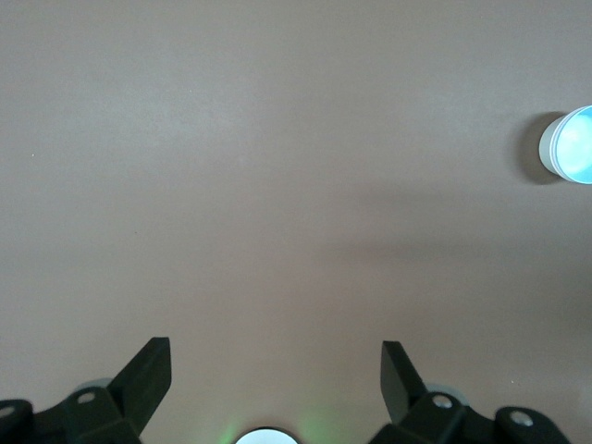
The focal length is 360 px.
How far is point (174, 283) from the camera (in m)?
0.63
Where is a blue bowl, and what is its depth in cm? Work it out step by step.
Location: (569, 145)
Endpoints: (565, 116), (565, 178)
Apparent size = 178 - 116 = 62 px
Actual size ≈ 9.6 cm
Depth = focal length × actual size / apparent size = 360 × 9.6 / 62 = 55.7 cm
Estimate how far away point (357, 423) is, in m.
0.68
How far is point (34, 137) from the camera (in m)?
0.58
